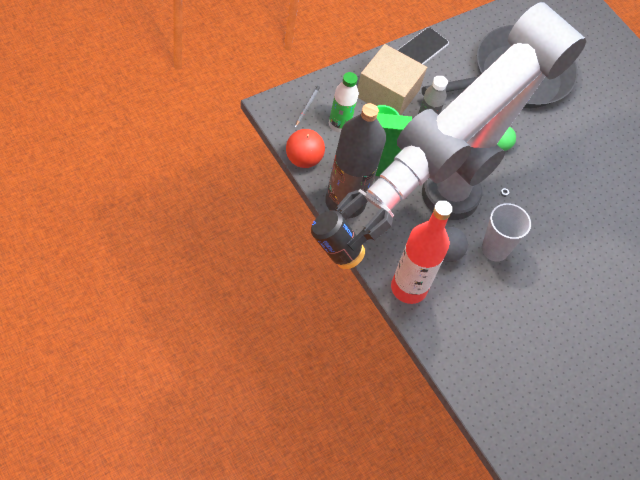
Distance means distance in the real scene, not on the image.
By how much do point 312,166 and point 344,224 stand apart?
329mm

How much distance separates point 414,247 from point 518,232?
1.012 ft

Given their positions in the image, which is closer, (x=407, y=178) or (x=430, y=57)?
(x=407, y=178)

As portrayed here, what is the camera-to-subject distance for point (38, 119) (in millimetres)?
3059

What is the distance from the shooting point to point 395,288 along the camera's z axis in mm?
1976

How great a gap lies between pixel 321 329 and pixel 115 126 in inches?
36.41

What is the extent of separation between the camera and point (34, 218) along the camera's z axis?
2.880 meters

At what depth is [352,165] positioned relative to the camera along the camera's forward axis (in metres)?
1.912

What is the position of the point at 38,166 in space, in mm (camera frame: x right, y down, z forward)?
(-847, -221, 2972)

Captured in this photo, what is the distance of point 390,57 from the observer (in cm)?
220.5

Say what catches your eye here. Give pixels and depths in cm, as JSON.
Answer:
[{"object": "cup", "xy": [507, 225], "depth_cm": 205.0}, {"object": "bottle", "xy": [356, 157], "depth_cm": 188.7}]

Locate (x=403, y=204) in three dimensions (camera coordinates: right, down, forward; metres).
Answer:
(0.178, -0.076, 2.108)

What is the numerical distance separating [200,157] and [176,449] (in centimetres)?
93.5

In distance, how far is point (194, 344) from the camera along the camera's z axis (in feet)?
8.993

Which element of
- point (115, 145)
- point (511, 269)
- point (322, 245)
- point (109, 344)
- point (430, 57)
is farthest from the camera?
point (115, 145)

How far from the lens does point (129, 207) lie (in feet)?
9.642

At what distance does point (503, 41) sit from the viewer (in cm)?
236.7

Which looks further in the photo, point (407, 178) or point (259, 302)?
point (259, 302)
